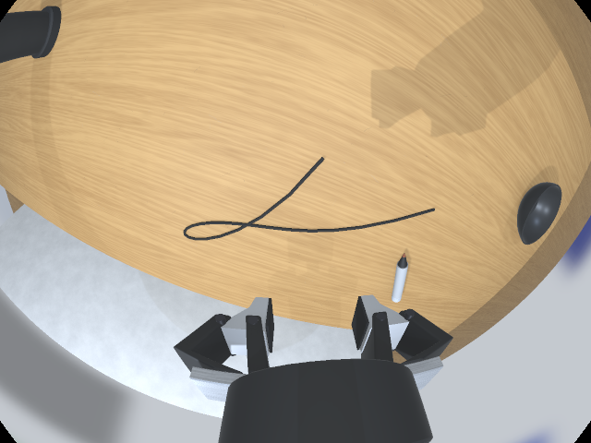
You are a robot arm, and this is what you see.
What planar move lines the claw up with the spot at pixel (221, 11), no forward motion in cm? Reply in plain English. -> 8.3 cm to the left and 21.7 cm up.
how much further forward from the gripper tips to the marker
In cm, please. Reply in plain English. -> Close to 17.1 cm.
Project the fingertip-to-spot at pixel (282, 172) vector onto the approach axis: how long is it in cm? Reply in plain English. -> 16.5 cm in the pointing direction.
How far is it from the fingertips to the spot at pixel (203, 105) in cm? Reply in plain English. -> Around 22.0 cm, I'd say.
